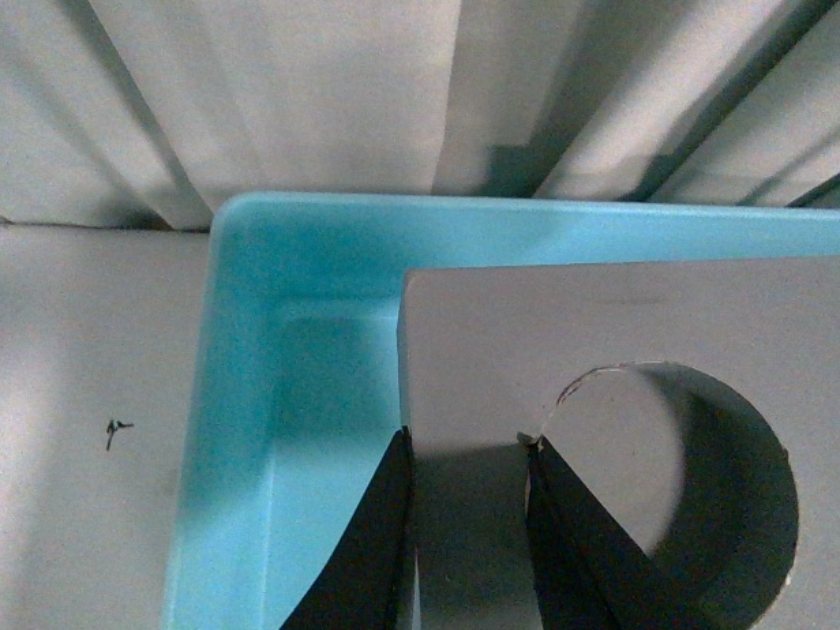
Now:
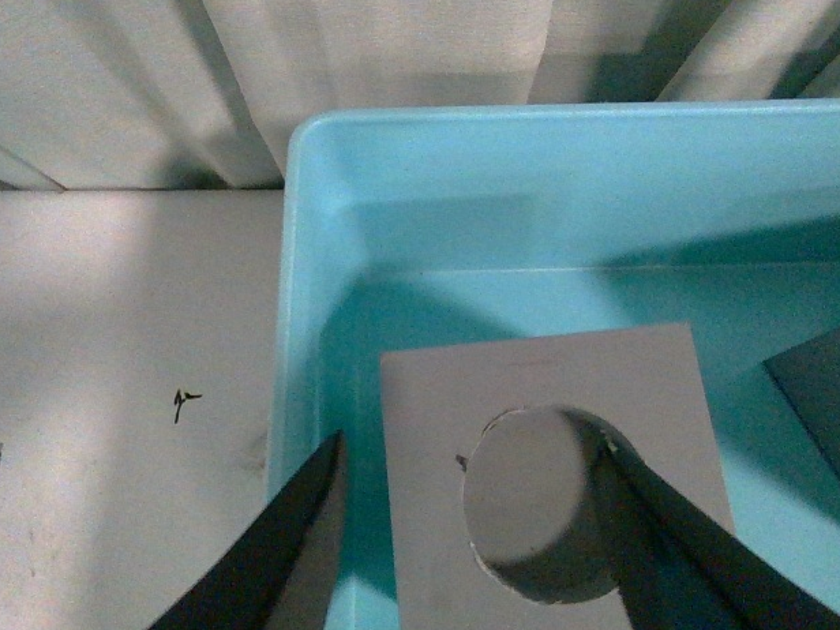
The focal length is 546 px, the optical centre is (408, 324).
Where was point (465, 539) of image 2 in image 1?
hidden
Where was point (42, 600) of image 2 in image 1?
out of view
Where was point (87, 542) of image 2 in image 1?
[15, 561]
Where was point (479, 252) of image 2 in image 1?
[393, 303]
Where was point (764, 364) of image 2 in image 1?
hidden
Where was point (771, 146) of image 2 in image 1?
[627, 235]
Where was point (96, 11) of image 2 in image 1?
[46, 91]
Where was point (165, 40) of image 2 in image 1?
[110, 115]
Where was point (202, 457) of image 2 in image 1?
[131, 482]
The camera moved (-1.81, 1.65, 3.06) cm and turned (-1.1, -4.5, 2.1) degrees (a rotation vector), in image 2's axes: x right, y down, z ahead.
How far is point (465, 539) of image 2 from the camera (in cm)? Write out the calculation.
In image 1: hidden, so can't triangulate
Depth by eye ~ 14.8 cm
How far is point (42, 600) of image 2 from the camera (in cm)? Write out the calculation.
In image 1: out of view, so can't triangulate
Depth by eye ~ 22.2 cm
